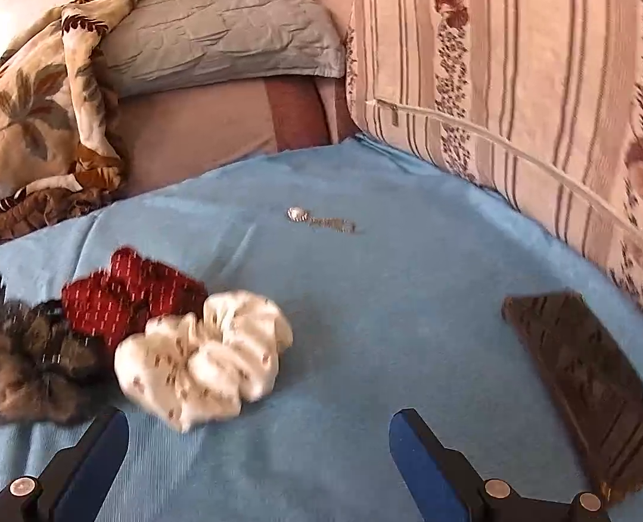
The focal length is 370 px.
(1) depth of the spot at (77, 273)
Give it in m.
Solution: 0.312 m
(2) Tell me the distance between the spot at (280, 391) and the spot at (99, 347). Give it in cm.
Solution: 10.9 cm
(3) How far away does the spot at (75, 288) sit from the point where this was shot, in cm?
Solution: 19.6 cm
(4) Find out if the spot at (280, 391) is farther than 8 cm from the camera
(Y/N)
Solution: Y
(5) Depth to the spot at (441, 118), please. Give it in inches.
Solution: 16.1 in
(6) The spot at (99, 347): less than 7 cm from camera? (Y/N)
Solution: N
